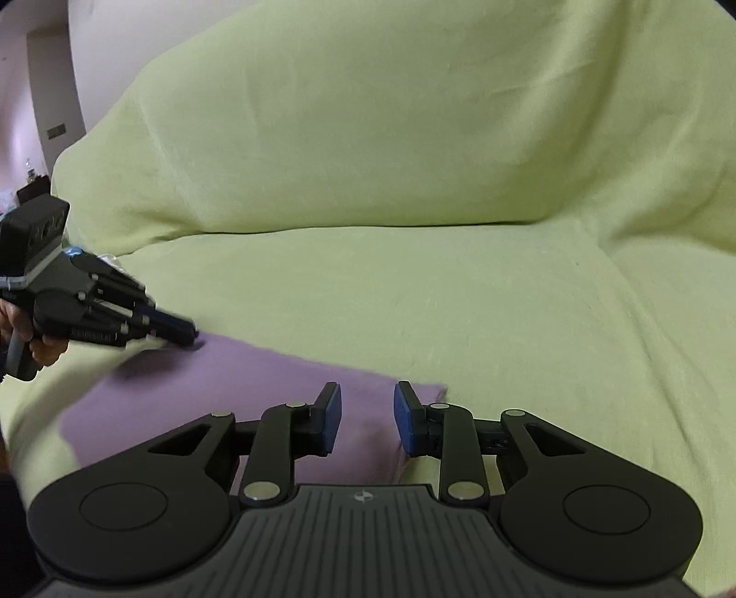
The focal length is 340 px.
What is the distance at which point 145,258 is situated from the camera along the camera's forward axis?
2.098 ft

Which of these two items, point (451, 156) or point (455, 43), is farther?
point (451, 156)

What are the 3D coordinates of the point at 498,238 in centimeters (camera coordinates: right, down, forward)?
(15.6, -9.9, 39.8)

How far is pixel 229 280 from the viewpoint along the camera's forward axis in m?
0.436

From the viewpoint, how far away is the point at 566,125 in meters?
0.295

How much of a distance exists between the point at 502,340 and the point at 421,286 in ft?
0.356

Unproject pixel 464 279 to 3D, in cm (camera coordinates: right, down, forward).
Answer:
(9.2, -3.8, 33.5)

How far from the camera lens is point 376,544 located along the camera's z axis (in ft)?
0.146

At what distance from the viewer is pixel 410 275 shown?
14.15 inches

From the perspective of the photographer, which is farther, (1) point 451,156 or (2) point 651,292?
(1) point 451,156

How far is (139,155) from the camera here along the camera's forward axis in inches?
21.13

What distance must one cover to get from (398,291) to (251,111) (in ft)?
1.110

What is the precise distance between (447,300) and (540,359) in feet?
0.357

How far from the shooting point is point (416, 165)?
0.385 metres

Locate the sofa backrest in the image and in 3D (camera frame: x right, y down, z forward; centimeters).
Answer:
(391, 120), at (2.1, -23.4, 35.7)

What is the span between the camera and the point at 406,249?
40.8 cm

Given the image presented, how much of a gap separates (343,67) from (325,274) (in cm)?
25.8

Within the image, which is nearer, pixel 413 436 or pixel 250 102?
pixel 413 436
